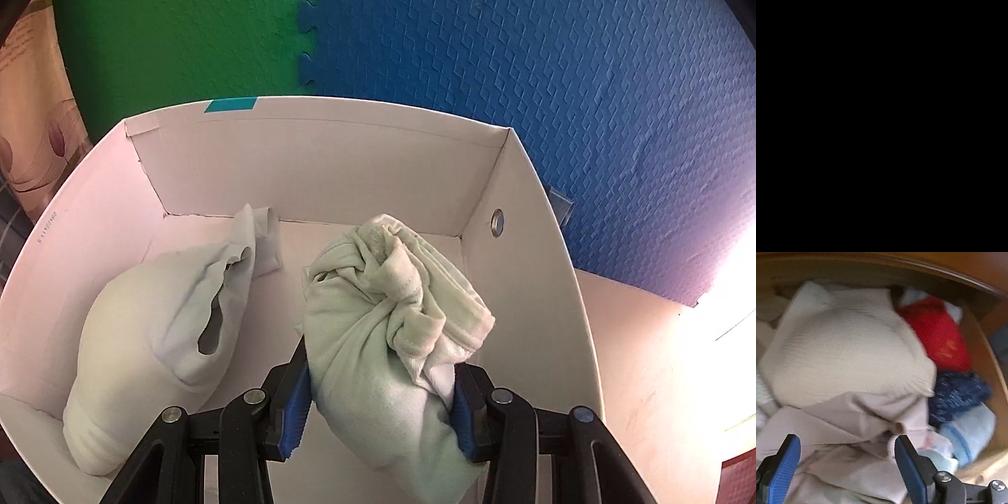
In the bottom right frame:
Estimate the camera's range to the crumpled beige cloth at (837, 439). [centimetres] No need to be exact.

16cm

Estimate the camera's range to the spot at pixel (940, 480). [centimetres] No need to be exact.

7cm

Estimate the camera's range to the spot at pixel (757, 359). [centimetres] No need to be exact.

18cm

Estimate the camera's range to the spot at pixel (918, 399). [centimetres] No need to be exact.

18cm

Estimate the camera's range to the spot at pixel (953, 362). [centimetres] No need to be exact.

23cm

